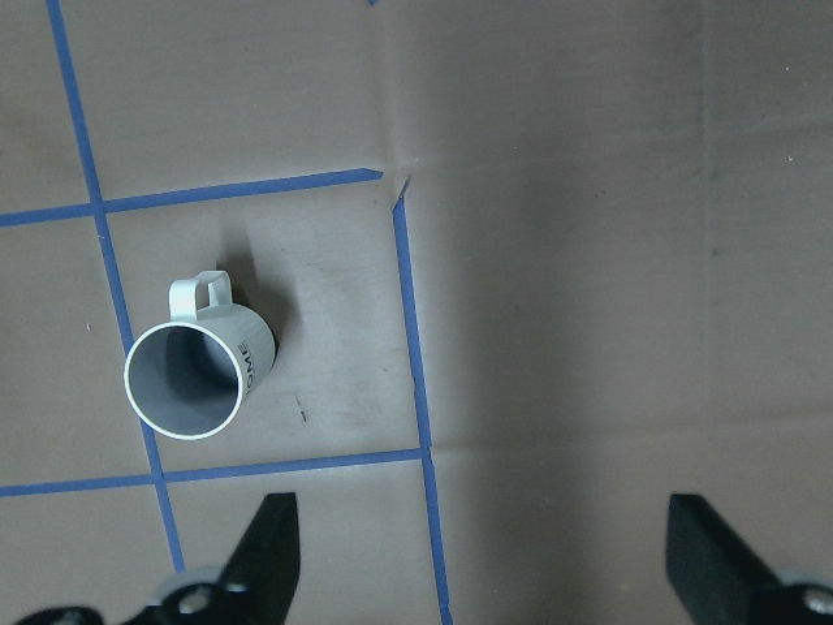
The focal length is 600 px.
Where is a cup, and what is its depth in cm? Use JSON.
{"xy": [191, 370], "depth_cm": 50.1}
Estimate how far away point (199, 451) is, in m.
0.529
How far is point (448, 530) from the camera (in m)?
0.536
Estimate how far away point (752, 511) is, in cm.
52.1
